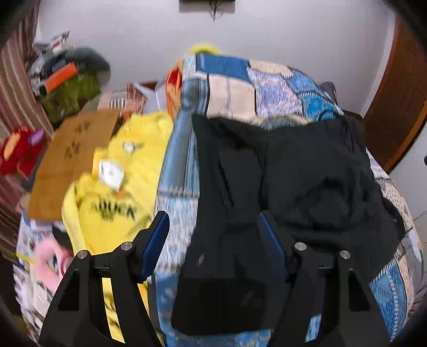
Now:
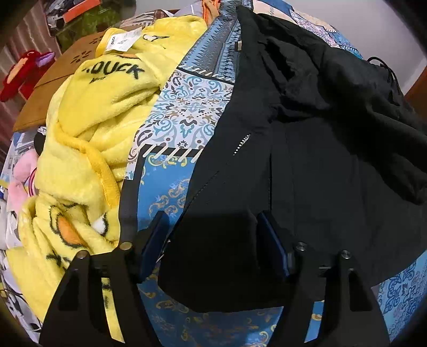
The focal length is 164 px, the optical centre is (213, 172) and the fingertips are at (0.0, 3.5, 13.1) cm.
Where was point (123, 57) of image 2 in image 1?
[118, 197]
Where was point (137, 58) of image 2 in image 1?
[128, 193]
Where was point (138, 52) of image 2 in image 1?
[126, 182]
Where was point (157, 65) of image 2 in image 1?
[143, 197]
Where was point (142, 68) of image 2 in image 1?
[135, 206]
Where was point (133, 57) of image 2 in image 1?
[125, 193]
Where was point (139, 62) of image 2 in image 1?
[130, 199]
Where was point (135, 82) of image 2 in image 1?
[134, 223]
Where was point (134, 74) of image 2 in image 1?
[132, 216]
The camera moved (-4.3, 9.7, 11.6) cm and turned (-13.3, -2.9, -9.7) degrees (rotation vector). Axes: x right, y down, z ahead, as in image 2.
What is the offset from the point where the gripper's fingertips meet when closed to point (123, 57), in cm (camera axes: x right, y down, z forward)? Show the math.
Same point in image 1: (118, 197)
Lens distortion: too large to triangulate
Depth by eye ≈ 14.0 cm
Right of the camera ≈ -11.0 cm
Down from the camera ≈ -14.0 cm
Offset = (right, down, depth) - fingertips = (-11.0, -14.0, 14.0) - (0.0, 3.5, 13.1) = (-11.0, -17.5, 0.9) cm
Between the fingers? no
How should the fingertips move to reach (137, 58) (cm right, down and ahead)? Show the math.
Same point in image 1: (128, 193)
Lens distortion: too large to triangulate
Depth by eye ≈ 15.3 cm
Right of the camera ≈ -9.6 cm
Down from the camera ≈ -14.4 cm
Offset = (right, down, depth) - fingertips = (-9.6, -14.4, 15.3) - (0.0, 3.5, 13.1) = (-9.6, -17.9, 2.2) cm
Between the fingers? no
